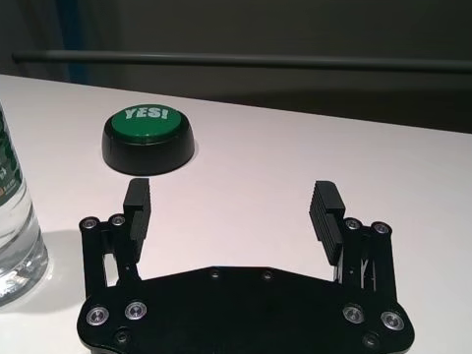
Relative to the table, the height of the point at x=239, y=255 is 0mm.
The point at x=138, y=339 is 109mm above the table.
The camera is 200mm above the table.
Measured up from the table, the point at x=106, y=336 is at 108mm.
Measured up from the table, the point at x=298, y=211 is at 0mm.
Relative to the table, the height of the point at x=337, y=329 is 109mm.
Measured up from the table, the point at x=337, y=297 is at 109mm.
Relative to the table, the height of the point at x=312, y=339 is 108mm.
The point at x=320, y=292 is 109mm above the table.
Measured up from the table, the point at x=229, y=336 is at 109mm.
